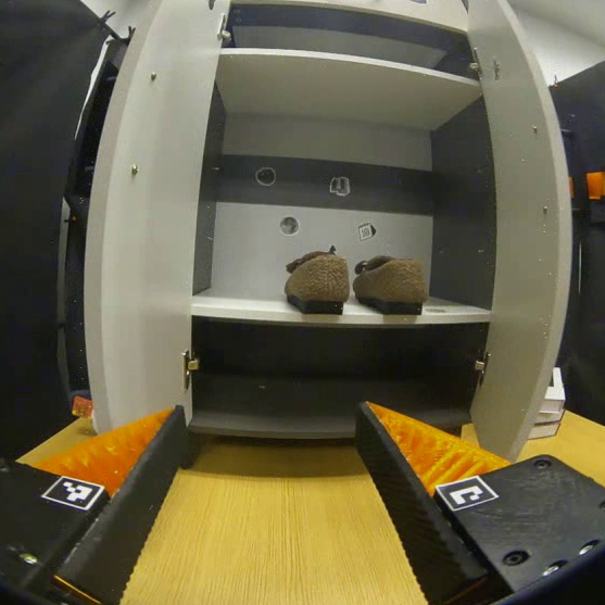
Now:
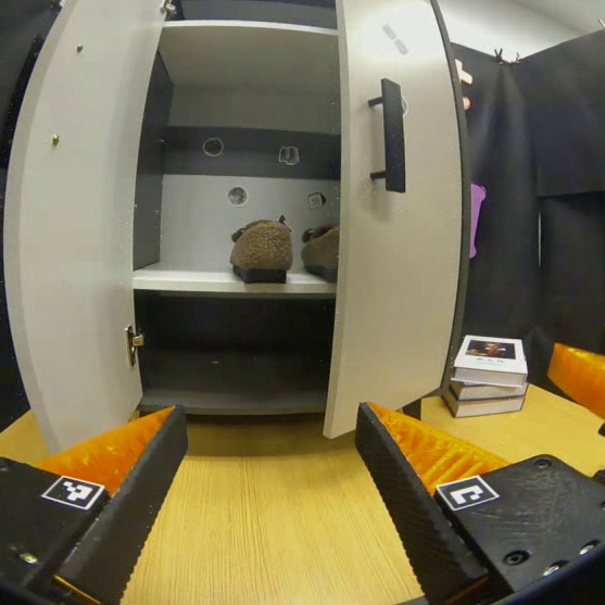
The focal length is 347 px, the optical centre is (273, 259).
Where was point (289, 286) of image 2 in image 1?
[344, 316]
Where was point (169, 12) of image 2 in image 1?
[225, 39]
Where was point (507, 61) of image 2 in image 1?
[546, 84]
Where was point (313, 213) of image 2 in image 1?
[363, 244]
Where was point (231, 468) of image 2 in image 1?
[274, 488]
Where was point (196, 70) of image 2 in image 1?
[248, 98]
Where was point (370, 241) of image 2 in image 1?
moved
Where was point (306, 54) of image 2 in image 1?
[358, 85]
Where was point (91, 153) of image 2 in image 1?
[162, 180]
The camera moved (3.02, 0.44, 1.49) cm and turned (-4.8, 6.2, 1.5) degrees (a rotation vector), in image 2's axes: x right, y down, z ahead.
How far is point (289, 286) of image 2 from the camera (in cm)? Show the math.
Match in image 1: (344, 316)
Lens distortion: too large to triangulate
Depth by eye ~ 50.3 cm
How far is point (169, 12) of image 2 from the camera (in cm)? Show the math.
Match in image 1: (225, 39)
Lens distortion: too large to triangulate
Depth by eye ~ 44.3 cm
